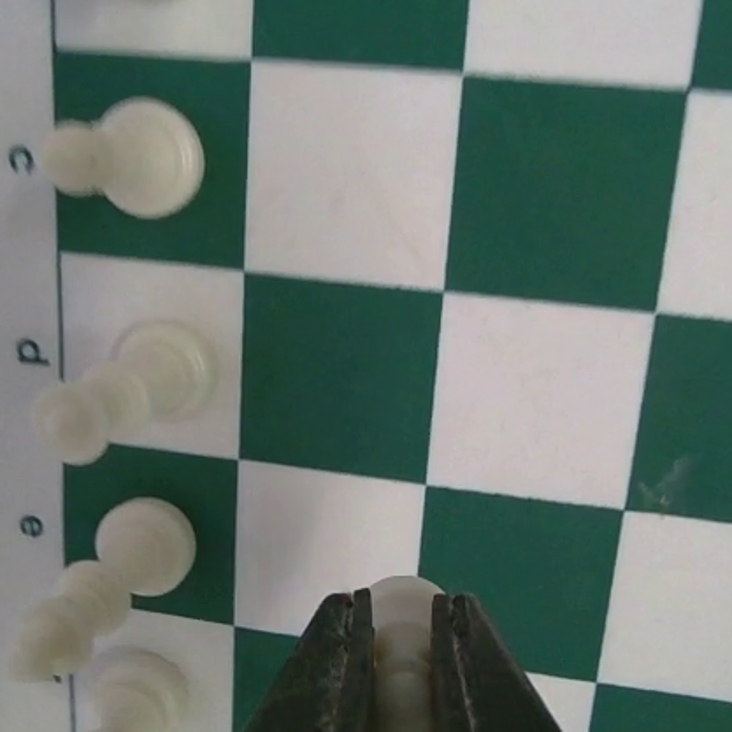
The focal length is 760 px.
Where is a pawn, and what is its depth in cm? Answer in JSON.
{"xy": [151, 150], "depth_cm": 13.0}
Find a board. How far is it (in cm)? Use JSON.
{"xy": [638, 260], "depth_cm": 13.1}
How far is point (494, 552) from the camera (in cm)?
14.6
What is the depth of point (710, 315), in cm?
13.1
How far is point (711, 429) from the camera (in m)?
0.14
